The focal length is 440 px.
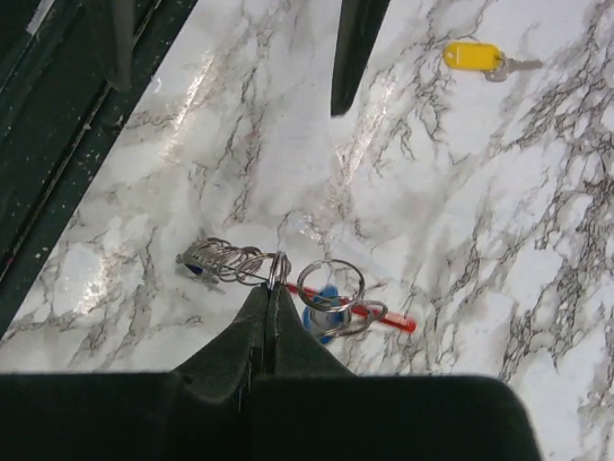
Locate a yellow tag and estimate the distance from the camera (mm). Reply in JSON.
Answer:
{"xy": [473, 55], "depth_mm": 382}

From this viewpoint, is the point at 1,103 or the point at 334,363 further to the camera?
the point at 1,103

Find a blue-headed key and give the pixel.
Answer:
(323,319)

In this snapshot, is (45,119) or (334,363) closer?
(334,363)

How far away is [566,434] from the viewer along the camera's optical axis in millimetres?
390

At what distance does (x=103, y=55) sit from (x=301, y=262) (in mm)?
252

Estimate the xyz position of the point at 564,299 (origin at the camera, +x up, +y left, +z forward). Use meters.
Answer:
(-0.061, -0.226, 0.393)

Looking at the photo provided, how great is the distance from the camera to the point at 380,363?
0.369 meters

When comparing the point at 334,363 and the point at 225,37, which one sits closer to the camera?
the point at 334,363

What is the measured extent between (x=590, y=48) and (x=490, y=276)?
0.726 ft

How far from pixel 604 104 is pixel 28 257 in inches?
19.82

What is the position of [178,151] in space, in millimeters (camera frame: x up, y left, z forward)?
(62, 102, 350)

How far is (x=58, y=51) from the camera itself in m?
0.339

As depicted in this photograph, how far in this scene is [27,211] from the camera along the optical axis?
1.103 feet

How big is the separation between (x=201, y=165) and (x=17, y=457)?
336 mm

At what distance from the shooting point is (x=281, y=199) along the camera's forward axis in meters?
0.360

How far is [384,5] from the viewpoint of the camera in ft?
0.416

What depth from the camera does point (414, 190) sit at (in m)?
0.376

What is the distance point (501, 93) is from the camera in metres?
0.388
